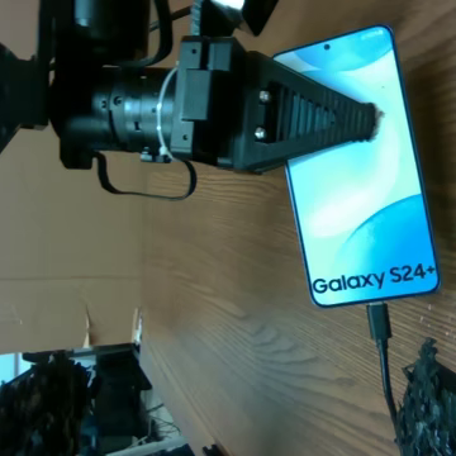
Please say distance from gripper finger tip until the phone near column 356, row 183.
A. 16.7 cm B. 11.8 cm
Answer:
A
